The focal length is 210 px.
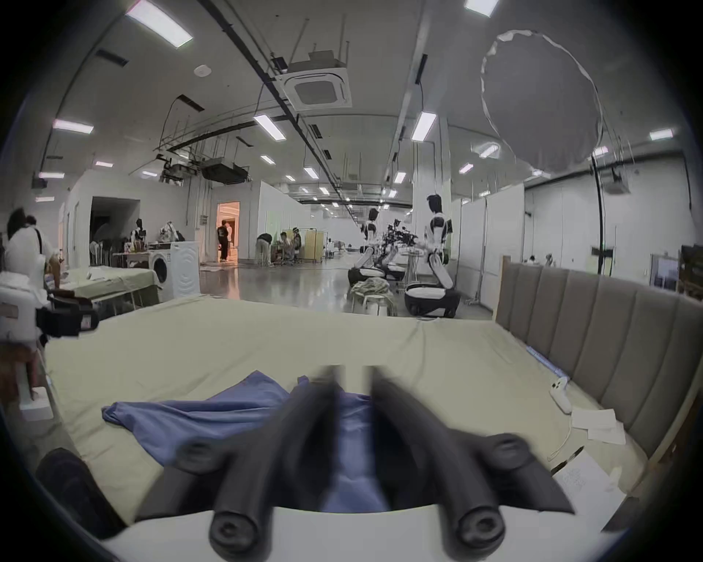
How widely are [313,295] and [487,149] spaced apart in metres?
8.07

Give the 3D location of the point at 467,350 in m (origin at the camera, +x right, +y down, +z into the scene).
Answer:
(0.442, 0.265, 0.689)

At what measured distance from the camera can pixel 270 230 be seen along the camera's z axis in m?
7.53

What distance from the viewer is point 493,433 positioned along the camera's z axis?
0.30m

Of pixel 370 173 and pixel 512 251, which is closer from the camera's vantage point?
pixel 512 251

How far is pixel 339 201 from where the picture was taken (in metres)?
8.05

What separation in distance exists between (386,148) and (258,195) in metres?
5.19

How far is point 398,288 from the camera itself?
441.2cm

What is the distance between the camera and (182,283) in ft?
7.35

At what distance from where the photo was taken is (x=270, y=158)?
7.42 m

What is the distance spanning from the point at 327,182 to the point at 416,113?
14.617 ft

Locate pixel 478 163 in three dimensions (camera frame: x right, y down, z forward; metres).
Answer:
(5.283, -4.900, 6.744)

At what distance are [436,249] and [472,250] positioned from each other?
5.101 ft

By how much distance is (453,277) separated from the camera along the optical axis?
425.6 centimetres

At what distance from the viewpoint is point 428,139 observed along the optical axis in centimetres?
524.5

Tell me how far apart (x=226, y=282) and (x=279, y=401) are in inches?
171.44

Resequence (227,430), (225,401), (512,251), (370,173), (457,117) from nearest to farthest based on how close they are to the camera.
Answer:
(227,430) → (225,401) → (512,251) → (457,117) → (370,173)

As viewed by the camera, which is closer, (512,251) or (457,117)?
(512,251)

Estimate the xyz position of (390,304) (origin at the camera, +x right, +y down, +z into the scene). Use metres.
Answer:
(0.306, 0.182, 1.627)

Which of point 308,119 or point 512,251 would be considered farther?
point 308,119

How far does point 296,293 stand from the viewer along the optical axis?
11.707 ft

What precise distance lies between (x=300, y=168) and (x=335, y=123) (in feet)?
8.25

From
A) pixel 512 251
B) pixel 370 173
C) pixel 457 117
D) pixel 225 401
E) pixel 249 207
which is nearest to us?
pixel 225 401
